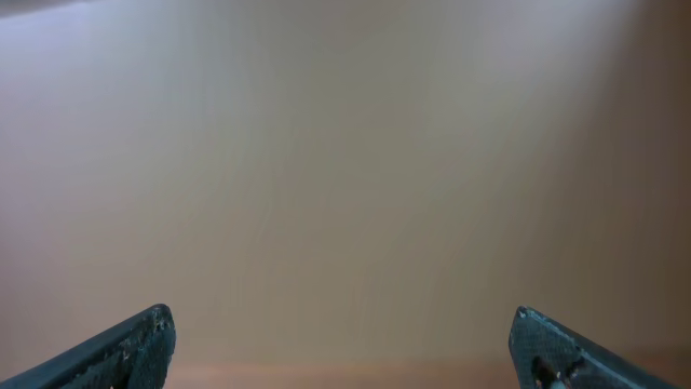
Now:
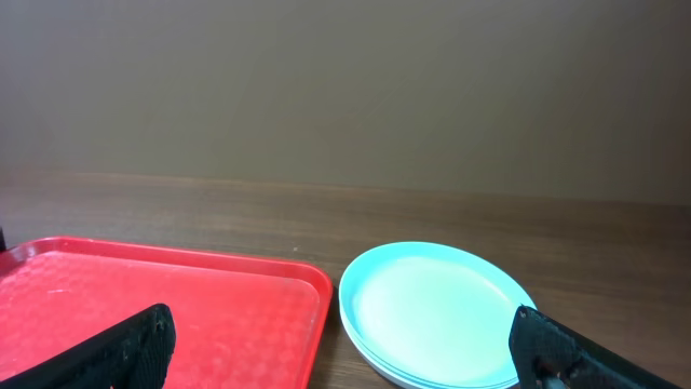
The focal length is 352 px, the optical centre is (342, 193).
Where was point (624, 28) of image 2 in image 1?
[578, 200]
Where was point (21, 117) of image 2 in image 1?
[56, 327]
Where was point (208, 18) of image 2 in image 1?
[231, 228]
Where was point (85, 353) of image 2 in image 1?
on the gripper
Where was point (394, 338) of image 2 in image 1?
out of view
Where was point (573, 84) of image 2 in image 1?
[553, 248]
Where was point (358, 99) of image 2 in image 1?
[365, 282]
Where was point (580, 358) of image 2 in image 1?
on the gripper
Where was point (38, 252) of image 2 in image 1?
out of view
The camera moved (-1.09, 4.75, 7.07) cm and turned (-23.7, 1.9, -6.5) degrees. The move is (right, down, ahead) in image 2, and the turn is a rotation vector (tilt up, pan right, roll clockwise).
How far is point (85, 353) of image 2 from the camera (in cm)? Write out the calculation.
In image 1: it moves with the camera, so can't triangulate
Depth by eye ~ 6.5 cm
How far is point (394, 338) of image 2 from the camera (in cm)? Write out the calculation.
In image 1: out of view, so can't triangulate
Depth by eye ~ 31.4 cm
